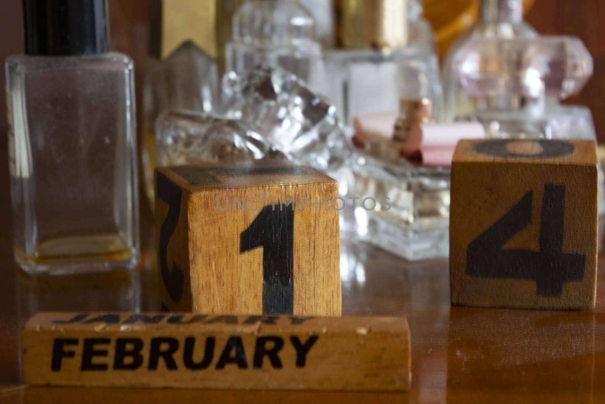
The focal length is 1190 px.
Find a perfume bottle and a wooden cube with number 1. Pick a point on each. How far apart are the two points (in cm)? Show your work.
Perfume bottle: pixel (401, 192), depth ~ 43.3 cm
Wooden cube with number 1: pixel (248, 239), depth ~ 34.6 cm
Gap across the image ~ 5.3 cm
Depth gap = 43.3 - 34.6 = 8.7 cm
Straight-line distance = sqrt(gap across the image**2 + depth gap**2) = sqrt(5.3**2 + 8.7**2) = 10.2 cm
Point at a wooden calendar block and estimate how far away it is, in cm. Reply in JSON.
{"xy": [217, 351], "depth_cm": 31.0}
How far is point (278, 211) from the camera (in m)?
0.35
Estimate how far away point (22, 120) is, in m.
0.41
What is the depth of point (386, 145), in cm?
45.0
